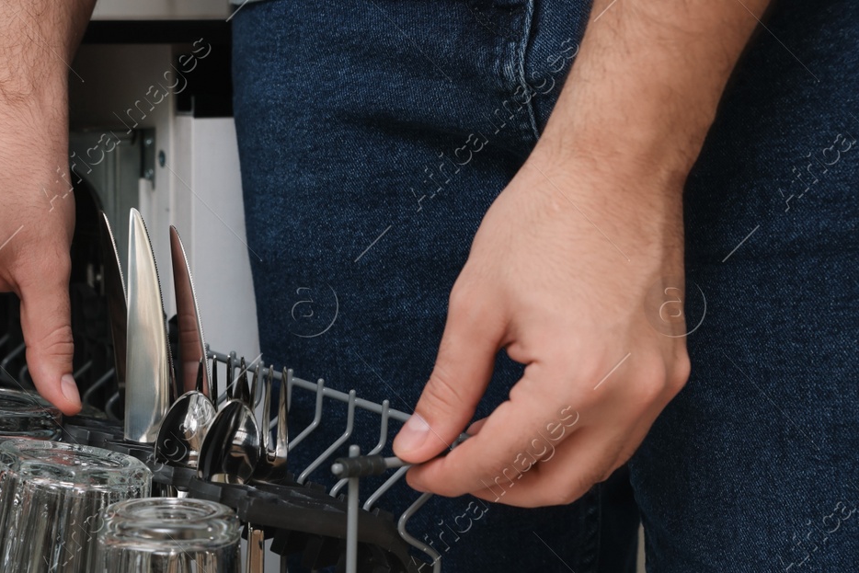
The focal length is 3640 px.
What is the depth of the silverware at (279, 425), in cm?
130.1
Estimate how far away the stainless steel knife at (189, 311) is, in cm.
136.5
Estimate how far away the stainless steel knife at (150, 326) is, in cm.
134.2
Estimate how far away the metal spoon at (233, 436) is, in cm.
127.5
